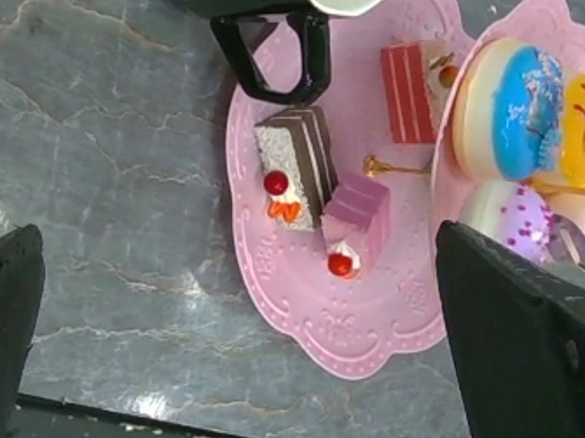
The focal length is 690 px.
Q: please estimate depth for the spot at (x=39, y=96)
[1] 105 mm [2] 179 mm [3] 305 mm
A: 3
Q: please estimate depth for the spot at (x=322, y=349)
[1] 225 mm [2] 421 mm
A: 2
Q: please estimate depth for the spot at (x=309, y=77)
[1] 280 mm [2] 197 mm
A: 1
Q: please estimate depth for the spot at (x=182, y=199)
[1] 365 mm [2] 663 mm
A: 1
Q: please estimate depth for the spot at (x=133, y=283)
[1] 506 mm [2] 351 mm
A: 2
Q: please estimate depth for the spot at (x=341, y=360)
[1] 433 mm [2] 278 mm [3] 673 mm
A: 1
